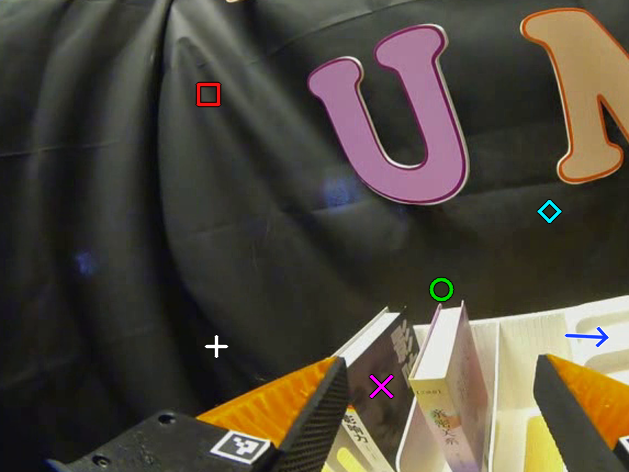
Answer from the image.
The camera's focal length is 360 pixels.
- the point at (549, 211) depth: 451mm
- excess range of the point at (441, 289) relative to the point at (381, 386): 273mm
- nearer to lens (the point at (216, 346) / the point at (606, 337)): the point at (606, 337)
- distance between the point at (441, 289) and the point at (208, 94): 624mm
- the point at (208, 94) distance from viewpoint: 652mm
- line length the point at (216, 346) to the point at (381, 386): 494mm
